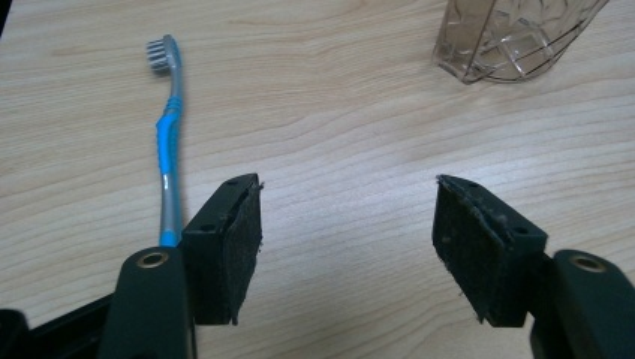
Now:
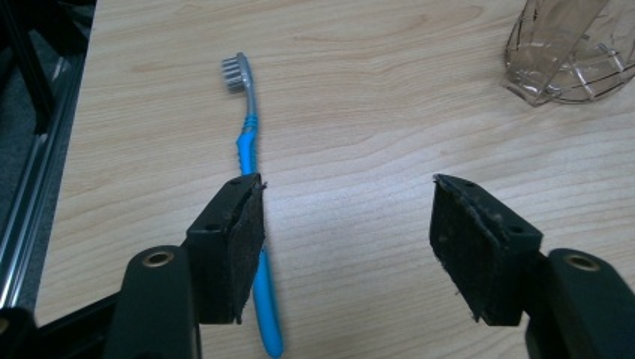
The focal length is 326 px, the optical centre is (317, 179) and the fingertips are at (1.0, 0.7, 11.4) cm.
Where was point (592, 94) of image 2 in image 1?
[522, 73]
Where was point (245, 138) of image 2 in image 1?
[164, 120]
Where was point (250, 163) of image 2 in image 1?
[169, 147]
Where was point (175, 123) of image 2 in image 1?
[94, 108]
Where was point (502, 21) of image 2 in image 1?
[441, 5]
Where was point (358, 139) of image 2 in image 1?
[289, 121]
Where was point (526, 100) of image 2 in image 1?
[460, 79]
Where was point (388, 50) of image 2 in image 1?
[325, 32]
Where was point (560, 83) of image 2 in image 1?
[494, 60]
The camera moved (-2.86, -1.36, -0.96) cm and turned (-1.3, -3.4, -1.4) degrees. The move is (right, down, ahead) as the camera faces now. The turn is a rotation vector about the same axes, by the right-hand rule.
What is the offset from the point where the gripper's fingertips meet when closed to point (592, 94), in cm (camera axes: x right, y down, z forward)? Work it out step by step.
In image 1: (522, 73)
Lens distortion: small
Corrected for the turn = (522, 73) rotated by (1.3, 3.4, 1.4) degrees = (555, 66)
Shift in x = 555 - 592 = -37 px
Pixels from centre = 555 - 317 = 238 px
Depth = (focal length * move right - pixels from centre * move ahead) / shift = (326 * (-2.86) - 238 * (-0.96)) / (-37) = (-932.36 - (-228.48)) / (-37) = -703.88 / (-37) = 19.0 cm
Right of the camera ≈ 16.2 cm
Down from the camera ≈ -5.0 cm
Offset = (right, down, depth) - fingertips = (16.2, -5.0, 19.0) - (1.0, 0.7, 11.4) = (15.2, -5.7, 7.6) cm
Would the fingertips close on that exact spot? no
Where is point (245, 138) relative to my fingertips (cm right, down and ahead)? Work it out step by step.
In image 1: (164, 120)
Lens distortion: small
Corrected for the turn = (164, 120) rotated by (1.3, 3.4, 1.4) degrees = (188, 111)
Shift in x = 188 - 245 = -57 px
Pixels from centre = 188 - 317 = -129 px
Depth = (focal length * move right - pixels from centre * move ahead) / shift = (326 * (-2.86) - (-129) * (-0.96)) / (-57) = (-932.36 - 123.84) / (-57) = -1056.2 / (-57) = 18.5 cm
Right of the camera = (x - centre x) * depth / focal length = (245 - 317) * 18.5 / 326 = -4.1 cm
Down from the camera = (y - centre y) * depth / focal length = (138 - 179) * 18.5 / 326 = -2.3 cm
Offset = (right, down, depth) - fingertips = (-4.1, -2.3, 18.5) - (1.0, 0.7, 11.4) = (-5.1, -3.0, 7.1) cm
Would the fingertips close on that exact spot? no
